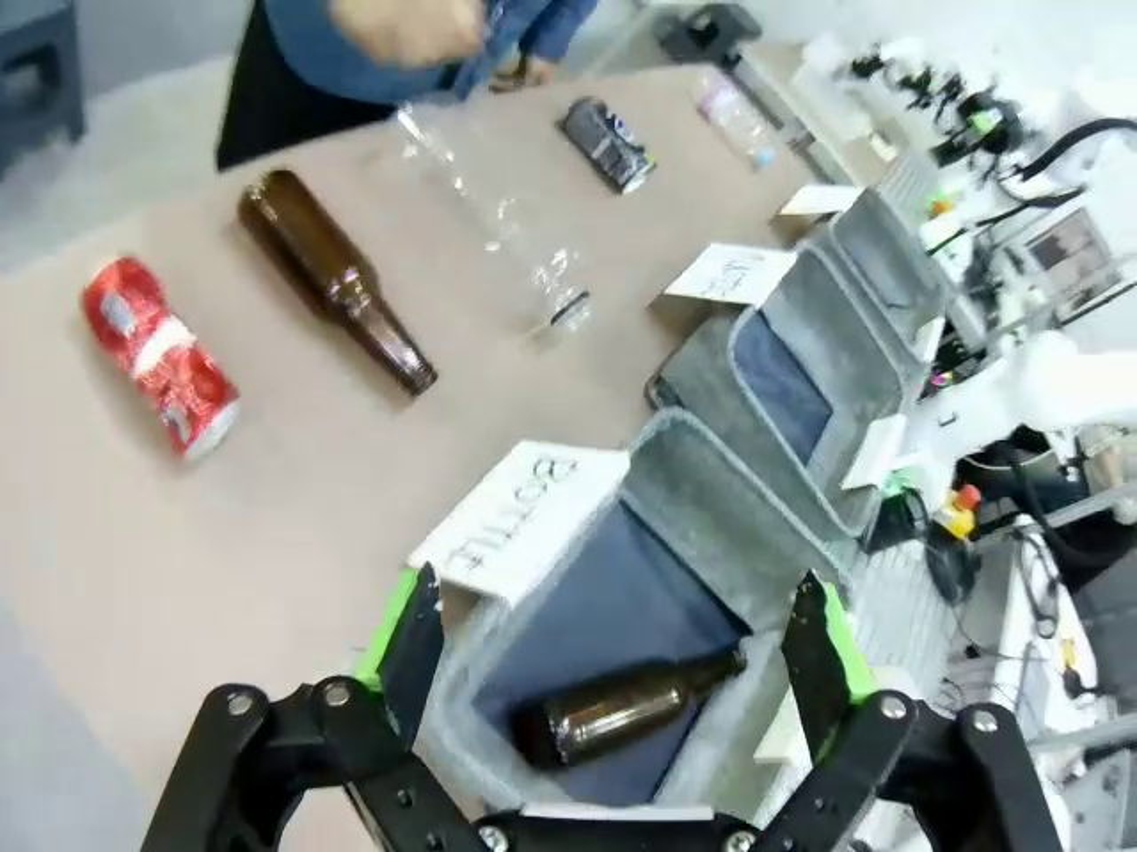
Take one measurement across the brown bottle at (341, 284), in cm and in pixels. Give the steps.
True span ≈ 4.9 cm
Edges: (313, 308), (368, 262)
Apparent span = sqrt((368 - 313)^2 + (308 - 262)^2) = 72 px
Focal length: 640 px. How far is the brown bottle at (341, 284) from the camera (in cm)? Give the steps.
Depth = focal length * true span / apparent span = 640 * 4.9 / 72 = 43.6 cm
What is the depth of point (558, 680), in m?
0.432
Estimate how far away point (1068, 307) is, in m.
2.093
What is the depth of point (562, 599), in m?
0.457
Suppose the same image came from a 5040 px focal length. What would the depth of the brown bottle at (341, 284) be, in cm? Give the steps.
Depth = focal length * true span / apparent span = 5040 * 4.9 / 72 = 343.0 cm
